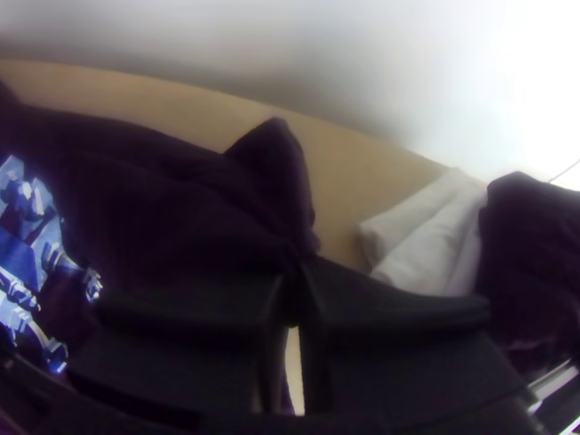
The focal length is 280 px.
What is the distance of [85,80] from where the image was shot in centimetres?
22.5

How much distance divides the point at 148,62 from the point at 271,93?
21.5 cm

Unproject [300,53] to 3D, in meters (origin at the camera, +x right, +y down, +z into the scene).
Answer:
(0.014, -0.218, 0.323)

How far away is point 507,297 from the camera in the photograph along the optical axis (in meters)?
0.119

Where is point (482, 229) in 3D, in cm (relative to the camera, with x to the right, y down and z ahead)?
(15.2, 1.4, 18.0)

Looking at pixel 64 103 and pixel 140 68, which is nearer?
pixel 64 103

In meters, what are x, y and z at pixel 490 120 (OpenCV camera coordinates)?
(0.329, -0.149, 0.345)

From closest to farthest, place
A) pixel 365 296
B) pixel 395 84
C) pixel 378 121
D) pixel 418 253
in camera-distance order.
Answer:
pixel 365 296
pixel 418 253
pixel 395 84
pixel 378 121

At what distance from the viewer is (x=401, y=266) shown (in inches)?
7.55

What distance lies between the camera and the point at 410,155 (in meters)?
0.292

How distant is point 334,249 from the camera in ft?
0.759

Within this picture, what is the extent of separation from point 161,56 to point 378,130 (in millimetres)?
376

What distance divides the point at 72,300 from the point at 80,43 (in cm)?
44.2

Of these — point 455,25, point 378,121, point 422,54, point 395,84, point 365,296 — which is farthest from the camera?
point 378,121

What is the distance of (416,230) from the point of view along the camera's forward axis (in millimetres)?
211

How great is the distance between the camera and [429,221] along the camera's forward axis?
0.214 metres

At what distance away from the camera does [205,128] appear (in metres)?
0.241

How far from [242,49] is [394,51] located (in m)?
0.207

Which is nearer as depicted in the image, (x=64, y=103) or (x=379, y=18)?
(x=64, y=103)

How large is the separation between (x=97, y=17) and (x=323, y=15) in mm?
351

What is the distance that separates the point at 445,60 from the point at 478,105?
105 millimetres

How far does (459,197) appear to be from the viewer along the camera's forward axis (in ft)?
0.734

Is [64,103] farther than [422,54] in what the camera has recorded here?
No
